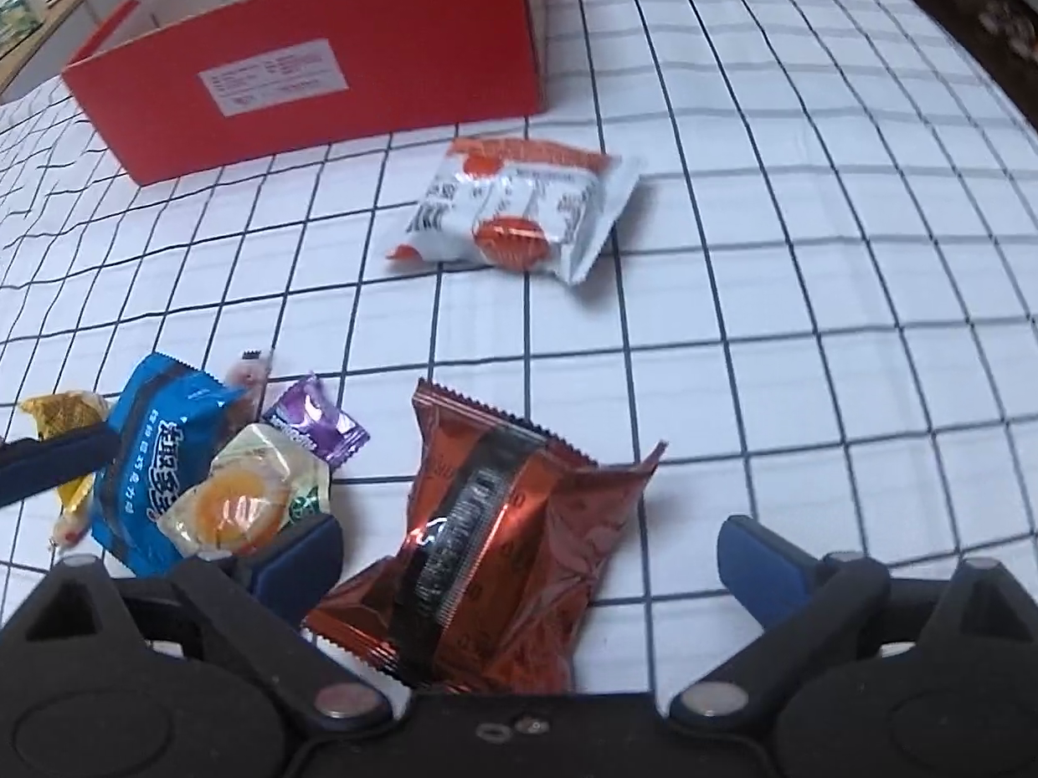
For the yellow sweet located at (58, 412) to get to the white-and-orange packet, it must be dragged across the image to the right.
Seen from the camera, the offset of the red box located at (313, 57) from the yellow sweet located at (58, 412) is 97mm right, 177mm up and 58mm forward.
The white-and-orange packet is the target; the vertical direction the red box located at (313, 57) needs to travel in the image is down.
